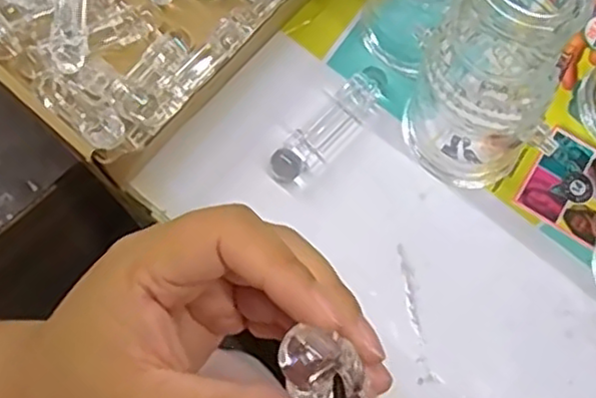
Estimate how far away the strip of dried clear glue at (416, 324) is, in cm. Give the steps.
Endpoints: (396, 245), (433, 383)
Physical span ~ 8.5 cm
Span in pixels = sqrt((433 - 396)**2 + (383 - 245)**2) = 143 px
Focal length ~ 670 px
Distance = focal length * physical span / span in pixels = 670 * 8.5 / 143 = 39.8 cm
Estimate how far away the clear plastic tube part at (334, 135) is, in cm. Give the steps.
Endpoints: (276, 182), (384, 73)
Physical span ~ 9.8 cm
Span in pixels = sqrt((384 - 276)**2 + (182 - 73)**2) = 153 px
Distance = focal length * physical span / span in pixels = 670 * 9.8 / 153 = 42.9 cm
